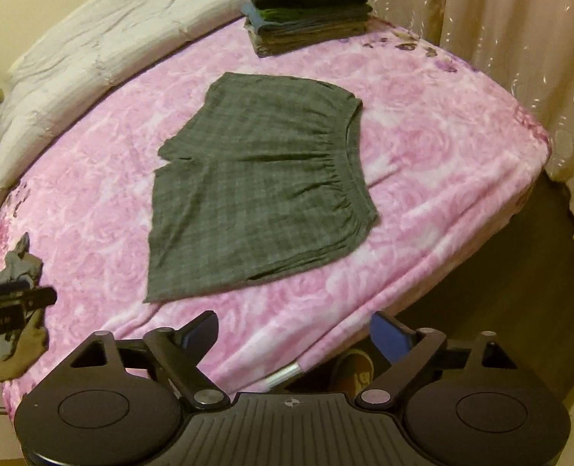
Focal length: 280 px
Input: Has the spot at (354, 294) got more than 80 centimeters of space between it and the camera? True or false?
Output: false
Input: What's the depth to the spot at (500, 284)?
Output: I'd estimate 77.3 centimeters.
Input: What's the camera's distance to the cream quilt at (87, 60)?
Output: Maybe 69.2 centimeters.
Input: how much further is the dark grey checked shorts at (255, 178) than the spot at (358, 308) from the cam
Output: It's 11.5 centimeters farther away.
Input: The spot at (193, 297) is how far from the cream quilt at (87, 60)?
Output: Estimated: 96.8 centimeters.
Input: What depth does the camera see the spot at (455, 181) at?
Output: The depth is 37.9 centimeters.
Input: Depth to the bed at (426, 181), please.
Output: I'd say 39.1 centimeters.
